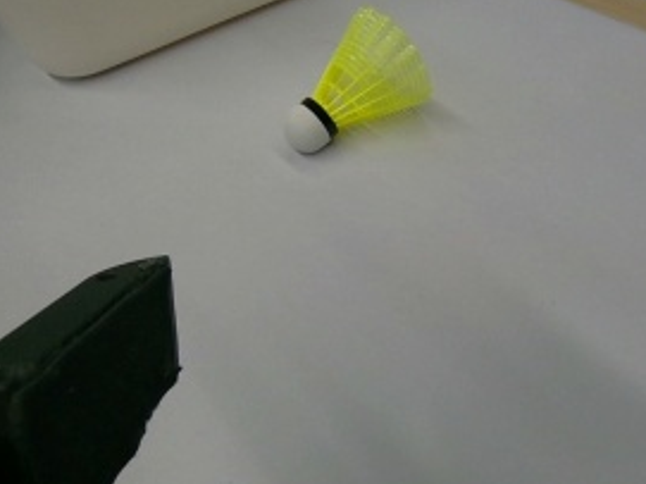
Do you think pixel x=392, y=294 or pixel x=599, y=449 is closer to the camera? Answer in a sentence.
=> Pixel x=599, y=449 is the nearer one.
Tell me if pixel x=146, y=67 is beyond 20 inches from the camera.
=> no
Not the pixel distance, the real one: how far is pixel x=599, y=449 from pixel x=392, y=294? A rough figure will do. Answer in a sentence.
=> The distance is about 4 inches.
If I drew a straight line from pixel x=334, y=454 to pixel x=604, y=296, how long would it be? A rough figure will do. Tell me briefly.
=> Approximately 5 inches.
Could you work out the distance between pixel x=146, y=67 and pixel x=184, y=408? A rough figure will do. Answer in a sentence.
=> I'd say 10 inches.
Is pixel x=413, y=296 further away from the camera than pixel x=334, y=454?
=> yes
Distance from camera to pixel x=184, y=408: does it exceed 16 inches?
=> no
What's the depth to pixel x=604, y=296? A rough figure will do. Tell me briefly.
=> Somewhere near 8 inches.
